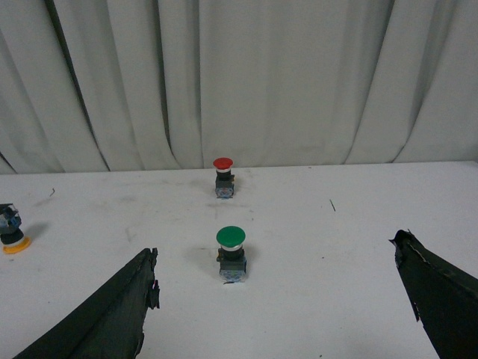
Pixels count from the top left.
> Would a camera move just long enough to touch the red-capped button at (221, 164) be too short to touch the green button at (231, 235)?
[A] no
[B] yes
A
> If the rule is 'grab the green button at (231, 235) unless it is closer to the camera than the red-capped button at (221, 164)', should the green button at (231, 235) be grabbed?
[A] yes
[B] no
B
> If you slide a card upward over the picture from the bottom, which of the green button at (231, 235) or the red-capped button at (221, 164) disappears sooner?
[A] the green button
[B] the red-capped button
A
